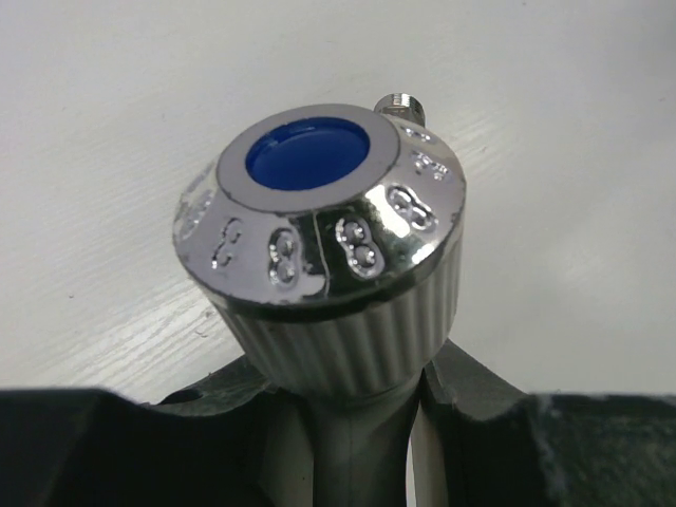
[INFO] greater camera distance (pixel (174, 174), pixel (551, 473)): Pixel (174, 174)
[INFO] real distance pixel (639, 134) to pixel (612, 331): 146 mm
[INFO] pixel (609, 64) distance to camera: 319 mm
